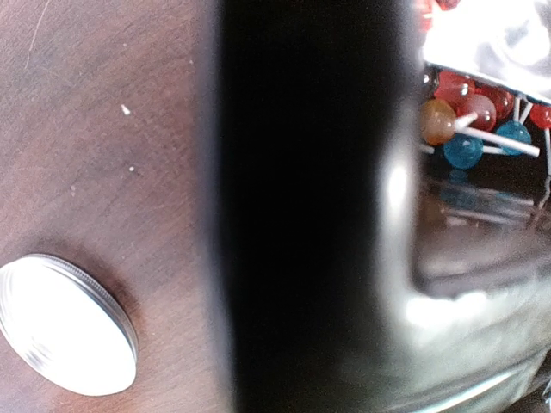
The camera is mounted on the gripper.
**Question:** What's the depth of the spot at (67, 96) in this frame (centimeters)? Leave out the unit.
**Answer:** 8.3

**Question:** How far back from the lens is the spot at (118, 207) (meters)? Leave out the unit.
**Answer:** 0.100

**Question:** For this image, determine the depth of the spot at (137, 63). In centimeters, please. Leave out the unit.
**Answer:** 8.3

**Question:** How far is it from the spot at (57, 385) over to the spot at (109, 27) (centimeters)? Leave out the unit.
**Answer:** 21.0

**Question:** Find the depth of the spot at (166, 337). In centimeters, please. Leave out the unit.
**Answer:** 12.2

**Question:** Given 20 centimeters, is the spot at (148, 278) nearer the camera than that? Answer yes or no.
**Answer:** yes

